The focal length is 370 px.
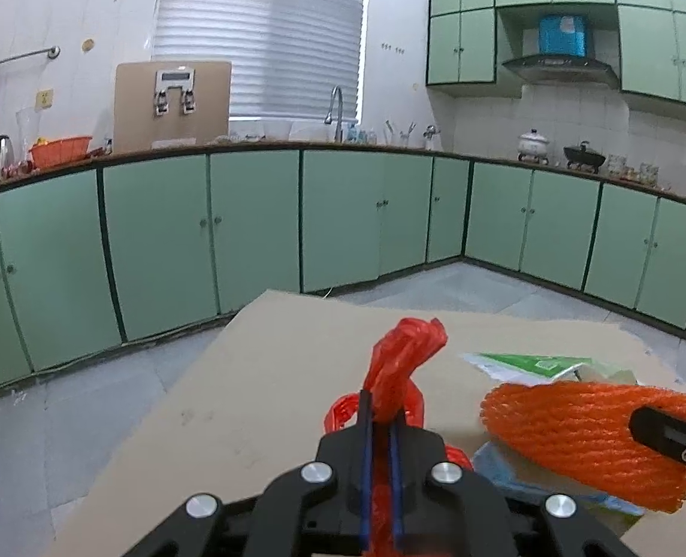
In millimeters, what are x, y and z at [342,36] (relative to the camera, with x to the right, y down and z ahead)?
(-49, -1652, 2114)

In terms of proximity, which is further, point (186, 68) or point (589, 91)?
point (589, 91)

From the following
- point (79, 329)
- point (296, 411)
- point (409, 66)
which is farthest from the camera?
point (409, 66)

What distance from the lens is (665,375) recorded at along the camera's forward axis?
30.5cm

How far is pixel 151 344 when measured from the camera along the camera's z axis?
1394 mm

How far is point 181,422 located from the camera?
28.3cm

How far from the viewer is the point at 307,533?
59 mm

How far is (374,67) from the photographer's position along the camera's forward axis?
234.3 centimetres

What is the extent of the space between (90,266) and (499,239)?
2366mm

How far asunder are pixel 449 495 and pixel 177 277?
59.39 inches

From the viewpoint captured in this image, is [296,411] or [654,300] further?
[654,300]

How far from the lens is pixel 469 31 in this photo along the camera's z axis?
7.334 ft

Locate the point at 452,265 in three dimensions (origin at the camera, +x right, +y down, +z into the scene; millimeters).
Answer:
(771, -103, 2540)

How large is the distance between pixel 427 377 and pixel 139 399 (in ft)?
3.62

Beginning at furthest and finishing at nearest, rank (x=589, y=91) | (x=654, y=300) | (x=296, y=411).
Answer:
(x=589, y=91), (x=654, y=300), (x=296, y=411)

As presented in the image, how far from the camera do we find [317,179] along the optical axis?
1692mm

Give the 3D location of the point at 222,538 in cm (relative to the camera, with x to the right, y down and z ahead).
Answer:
(-2.6, 5.1, 5.7)

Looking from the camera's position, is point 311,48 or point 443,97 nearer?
point 311,48

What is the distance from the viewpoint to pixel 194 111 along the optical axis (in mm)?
1429

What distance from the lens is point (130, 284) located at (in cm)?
127.3

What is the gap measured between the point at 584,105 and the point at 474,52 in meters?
0.91

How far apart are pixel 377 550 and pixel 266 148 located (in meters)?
1.58

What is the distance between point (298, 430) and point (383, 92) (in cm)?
265.3
